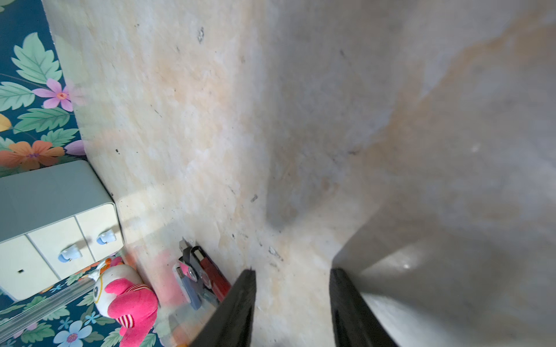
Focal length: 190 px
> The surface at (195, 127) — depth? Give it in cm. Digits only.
13.0
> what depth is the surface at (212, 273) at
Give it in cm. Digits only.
17.4
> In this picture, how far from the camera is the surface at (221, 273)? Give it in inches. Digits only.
6.9
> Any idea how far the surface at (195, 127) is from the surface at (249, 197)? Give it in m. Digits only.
0.058
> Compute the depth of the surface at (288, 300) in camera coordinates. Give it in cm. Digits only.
12.4
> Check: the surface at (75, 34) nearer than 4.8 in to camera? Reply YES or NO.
NO
